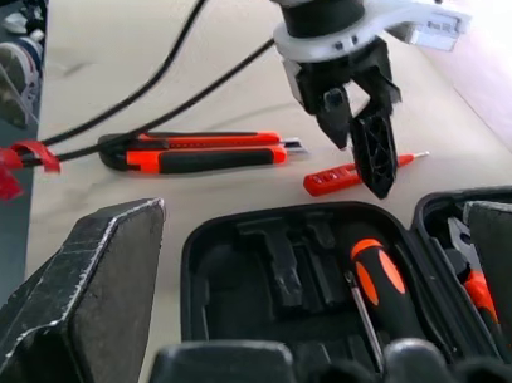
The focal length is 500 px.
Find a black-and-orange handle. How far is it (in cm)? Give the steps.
Position in the image: (383, 285)
Opposite edges: (363, 291), (401, 274)
Span in the image = sqrt((401 - 363)**2 + (291 - 274)**2) = 42 px
Physical span ~ 2.4 cm
Distance = focal length * physical span / span in the image = 500 * 2.4 / 42 = 28.6 cm
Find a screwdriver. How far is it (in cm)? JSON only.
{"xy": [335, 178], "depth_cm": 35.5}
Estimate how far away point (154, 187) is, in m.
0.343
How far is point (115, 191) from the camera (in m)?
0.337
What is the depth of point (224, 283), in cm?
28.8
